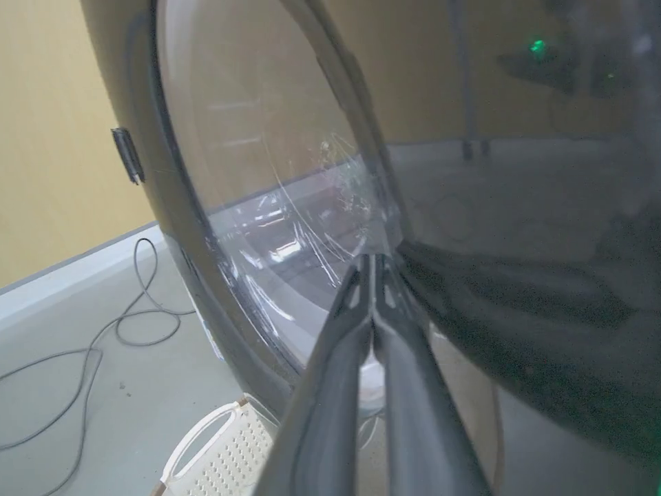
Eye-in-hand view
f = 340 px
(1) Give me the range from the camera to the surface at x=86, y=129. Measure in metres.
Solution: 0.891 m
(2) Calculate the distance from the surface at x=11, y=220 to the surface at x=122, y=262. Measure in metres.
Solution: 0.285 m
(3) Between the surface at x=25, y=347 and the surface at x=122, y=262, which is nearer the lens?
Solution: The surface at x=25, y=347
